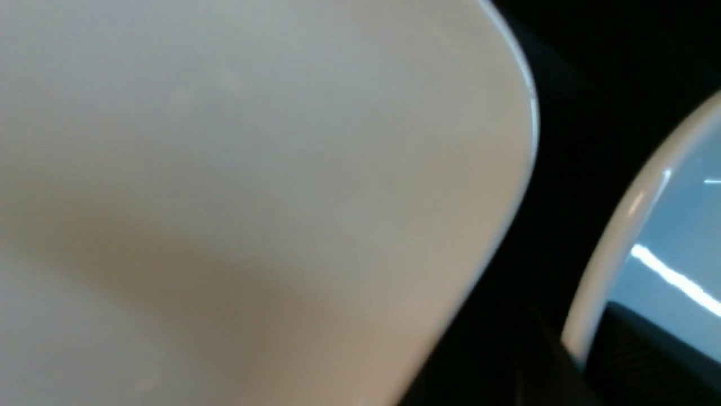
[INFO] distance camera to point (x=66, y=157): 98 mm.
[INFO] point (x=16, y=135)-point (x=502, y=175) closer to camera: Point (x=16, y=135).
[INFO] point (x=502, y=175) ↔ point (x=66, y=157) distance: 94 mm.
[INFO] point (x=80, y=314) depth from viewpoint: 104 mm.
